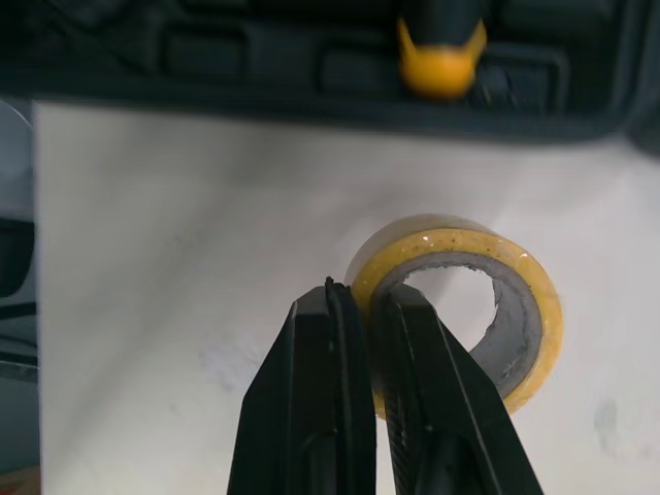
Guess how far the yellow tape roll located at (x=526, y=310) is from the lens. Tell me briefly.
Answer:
Depth: 9.0 centimeters.
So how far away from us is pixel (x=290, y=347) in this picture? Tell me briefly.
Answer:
Somewhere near 6.8 centimeters.
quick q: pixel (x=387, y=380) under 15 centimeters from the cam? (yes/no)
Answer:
Yes
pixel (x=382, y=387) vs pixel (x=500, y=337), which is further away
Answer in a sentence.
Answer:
I'd go with pixel (x=500, y=337).
